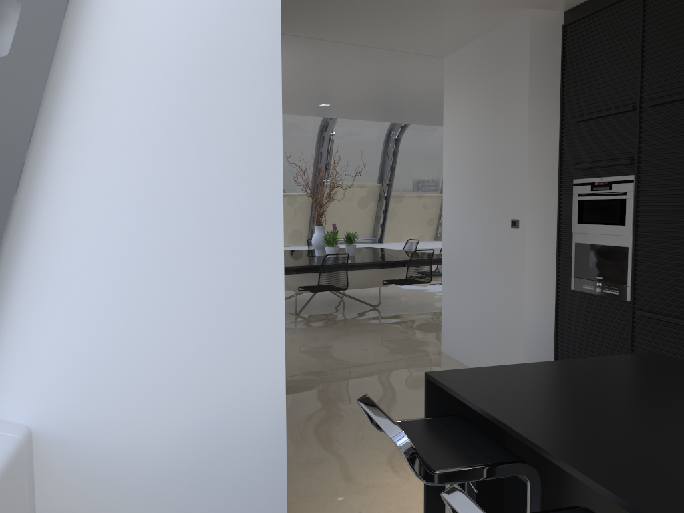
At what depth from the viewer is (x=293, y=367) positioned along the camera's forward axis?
5.42 metres

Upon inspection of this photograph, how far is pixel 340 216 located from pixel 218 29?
9.30 metres

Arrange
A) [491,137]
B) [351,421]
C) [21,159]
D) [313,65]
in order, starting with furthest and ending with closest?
1. [313,65]
2. [491,137]
3. [351,421]
4. [21,159]

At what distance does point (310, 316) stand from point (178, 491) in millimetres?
5588

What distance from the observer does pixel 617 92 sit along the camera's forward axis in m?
3.90

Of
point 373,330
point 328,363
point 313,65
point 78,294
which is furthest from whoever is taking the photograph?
point 373,330

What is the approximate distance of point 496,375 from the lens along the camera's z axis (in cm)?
212

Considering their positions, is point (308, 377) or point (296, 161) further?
point (296, 161)

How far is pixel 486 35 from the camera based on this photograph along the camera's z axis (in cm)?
495

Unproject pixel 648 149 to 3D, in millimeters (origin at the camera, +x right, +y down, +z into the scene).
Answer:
(1890, -662, 3655)

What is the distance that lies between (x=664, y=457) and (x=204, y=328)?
1658mm

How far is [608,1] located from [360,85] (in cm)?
344

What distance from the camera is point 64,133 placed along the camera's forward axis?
2.21 metres

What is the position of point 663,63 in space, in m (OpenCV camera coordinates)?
(1.91, -1.15, 3.52)

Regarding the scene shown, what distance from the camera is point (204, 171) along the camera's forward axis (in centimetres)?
234

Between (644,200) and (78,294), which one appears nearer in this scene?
(78,294)

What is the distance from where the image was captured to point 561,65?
443 cm

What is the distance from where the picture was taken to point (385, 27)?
15.6 feet

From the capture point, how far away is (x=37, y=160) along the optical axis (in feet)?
7.19

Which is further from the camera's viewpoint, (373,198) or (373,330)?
(373,198)

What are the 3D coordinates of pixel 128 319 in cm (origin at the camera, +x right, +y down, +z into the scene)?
(-83, 25, 232)

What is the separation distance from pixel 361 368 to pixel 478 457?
12.2 ft

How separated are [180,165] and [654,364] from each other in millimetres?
1973
